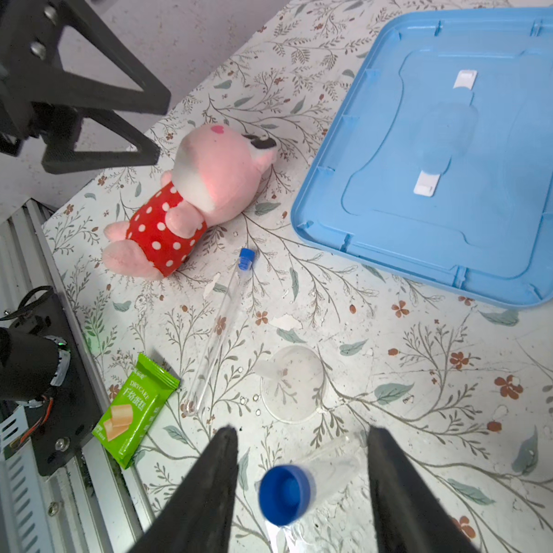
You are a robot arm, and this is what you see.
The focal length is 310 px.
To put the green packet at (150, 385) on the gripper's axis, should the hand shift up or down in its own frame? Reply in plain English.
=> In the end effector's frame, the vertical direction toward the green packet at (150, 385) is down.
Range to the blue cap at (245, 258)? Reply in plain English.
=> The blue cap at (245, 258) lies at roughly 326mm from the camera.
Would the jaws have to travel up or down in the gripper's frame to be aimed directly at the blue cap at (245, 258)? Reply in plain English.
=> To aim directly at the blue cap at (245, 258), the end effector must shift, in its own frame, down.
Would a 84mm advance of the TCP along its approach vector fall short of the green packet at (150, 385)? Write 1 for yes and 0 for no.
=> 1
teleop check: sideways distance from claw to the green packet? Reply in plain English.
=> The left/right gap between the gripper fingers and the green packet measures 143mm left.
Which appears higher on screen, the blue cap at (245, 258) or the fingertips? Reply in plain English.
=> In the photo, the blue cap at (245, 258) appears higher than the fingertips.
